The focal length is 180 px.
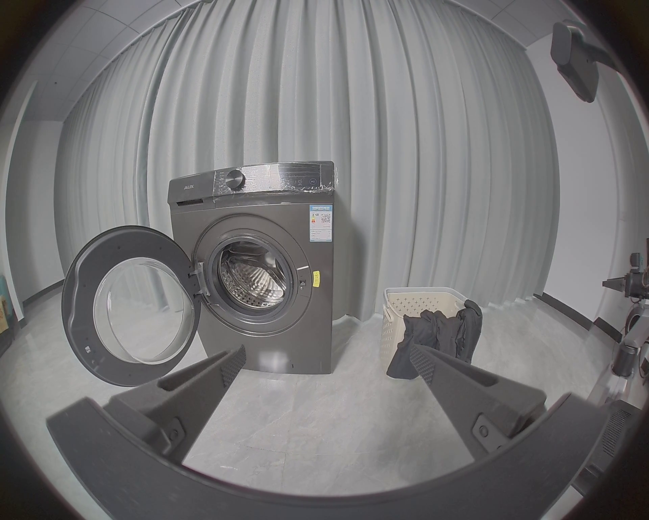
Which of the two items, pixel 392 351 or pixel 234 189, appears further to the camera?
pixel 392 351

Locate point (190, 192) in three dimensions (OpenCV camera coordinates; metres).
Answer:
(-0.443, -0.225, 0.479)

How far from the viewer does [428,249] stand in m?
0.97

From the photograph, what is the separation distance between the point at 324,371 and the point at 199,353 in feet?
2.23

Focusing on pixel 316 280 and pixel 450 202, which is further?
pixel 450 202

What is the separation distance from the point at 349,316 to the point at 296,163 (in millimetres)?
996

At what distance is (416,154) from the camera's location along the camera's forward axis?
799 mm

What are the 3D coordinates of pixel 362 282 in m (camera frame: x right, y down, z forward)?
(0.229, 0.134, 1.040)

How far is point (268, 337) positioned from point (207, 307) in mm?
271

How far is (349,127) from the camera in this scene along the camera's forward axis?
2.730 feet

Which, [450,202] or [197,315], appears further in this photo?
[450,202]

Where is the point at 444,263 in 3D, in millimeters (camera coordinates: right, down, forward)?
(799, 24, 1032)

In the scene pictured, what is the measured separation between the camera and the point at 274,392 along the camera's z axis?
0.62m

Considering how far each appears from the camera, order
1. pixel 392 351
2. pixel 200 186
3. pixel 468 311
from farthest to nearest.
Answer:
pixel 392 351 > pixel 468 311 > pixel 200 186

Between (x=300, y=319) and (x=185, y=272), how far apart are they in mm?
432

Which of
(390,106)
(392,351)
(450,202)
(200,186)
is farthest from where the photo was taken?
(450,202)

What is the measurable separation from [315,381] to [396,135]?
1325 mm

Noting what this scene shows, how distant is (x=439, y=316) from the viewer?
0.56m

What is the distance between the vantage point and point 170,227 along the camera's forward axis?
0.98 m

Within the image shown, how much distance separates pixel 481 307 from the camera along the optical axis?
1.10 m

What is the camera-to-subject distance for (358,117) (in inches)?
31.60

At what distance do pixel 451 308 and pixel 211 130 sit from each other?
1.69m

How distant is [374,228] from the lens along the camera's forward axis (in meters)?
0.93
